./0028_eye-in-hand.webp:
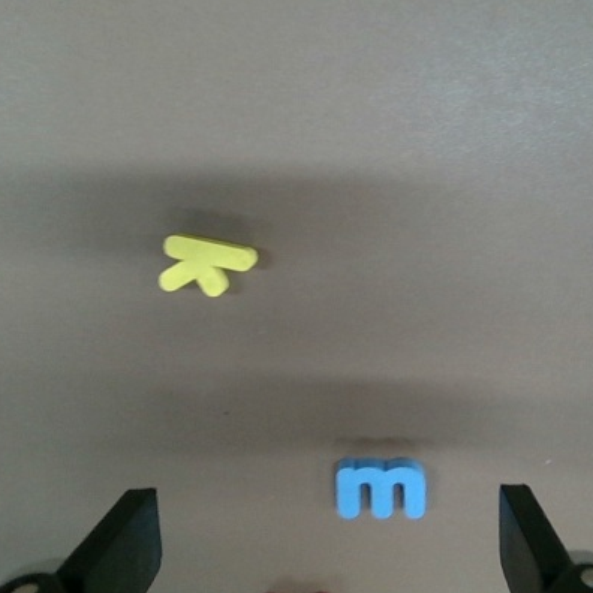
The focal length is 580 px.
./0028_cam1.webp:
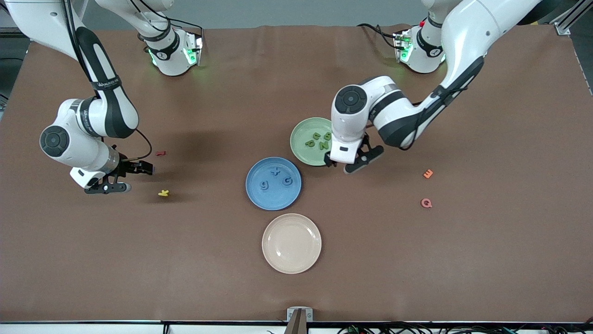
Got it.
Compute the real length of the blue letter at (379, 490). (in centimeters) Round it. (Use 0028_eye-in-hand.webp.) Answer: 4
